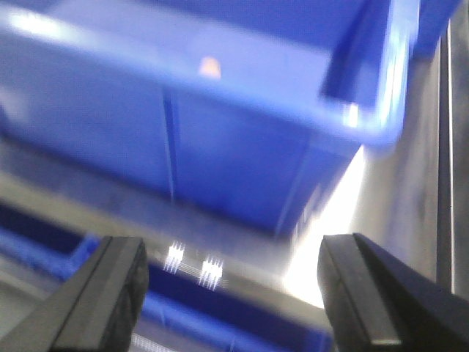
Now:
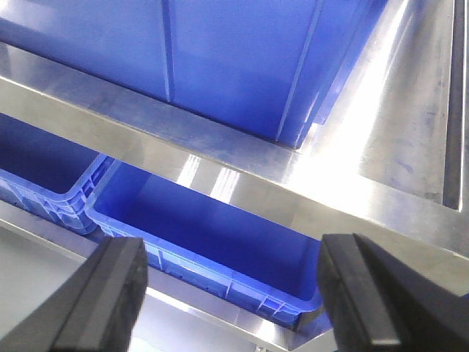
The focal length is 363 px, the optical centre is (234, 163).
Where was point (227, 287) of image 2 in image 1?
[231, 345]
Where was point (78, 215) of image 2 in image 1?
hidden
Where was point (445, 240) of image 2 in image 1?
hidden
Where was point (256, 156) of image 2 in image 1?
[256, 253]
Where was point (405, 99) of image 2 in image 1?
[396, 177]
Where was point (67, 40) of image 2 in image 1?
[77, 143]
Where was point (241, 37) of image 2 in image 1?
[239, 155]
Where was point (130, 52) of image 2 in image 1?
[137, 157]
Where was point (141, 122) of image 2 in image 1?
[148, 222]
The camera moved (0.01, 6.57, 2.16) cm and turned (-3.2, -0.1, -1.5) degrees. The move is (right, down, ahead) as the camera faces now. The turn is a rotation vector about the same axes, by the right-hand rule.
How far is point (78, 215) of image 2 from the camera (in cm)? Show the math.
Same point in image 1: hidden, so can't triangulate
Depth ~ 66.2 cm
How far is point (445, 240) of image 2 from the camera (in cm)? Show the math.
Same point in image 1: hidden, so can't triangulate
Depth ~ 27.2 cm
